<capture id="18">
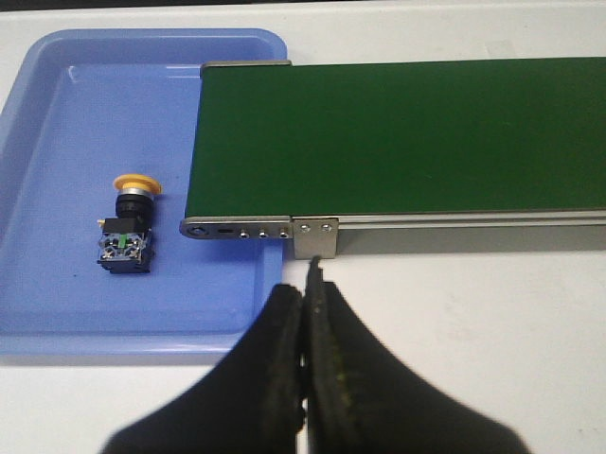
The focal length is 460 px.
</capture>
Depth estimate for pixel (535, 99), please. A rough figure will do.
38 centimetres

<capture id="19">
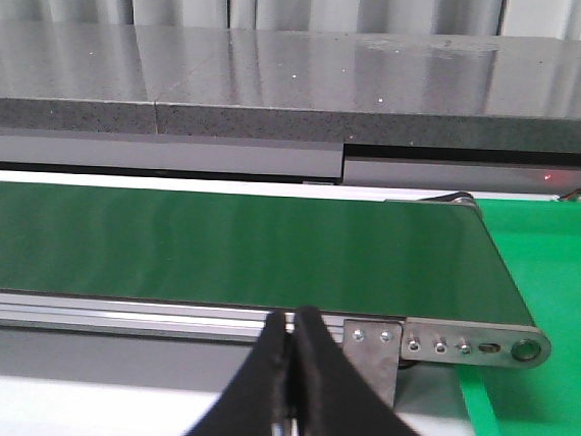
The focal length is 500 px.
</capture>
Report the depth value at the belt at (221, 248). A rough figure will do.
35 centimetres

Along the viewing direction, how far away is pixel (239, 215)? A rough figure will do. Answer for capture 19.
39 centimetres

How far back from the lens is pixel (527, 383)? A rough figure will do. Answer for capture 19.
33 centimetres

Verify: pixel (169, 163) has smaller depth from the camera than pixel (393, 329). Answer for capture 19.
nope

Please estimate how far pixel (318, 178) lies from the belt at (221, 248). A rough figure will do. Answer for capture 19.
29 centimetres

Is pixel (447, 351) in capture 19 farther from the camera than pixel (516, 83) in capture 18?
nope

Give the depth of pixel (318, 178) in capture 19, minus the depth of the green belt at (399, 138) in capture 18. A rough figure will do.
26 centimetres

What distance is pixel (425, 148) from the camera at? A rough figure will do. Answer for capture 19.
60 centimetres

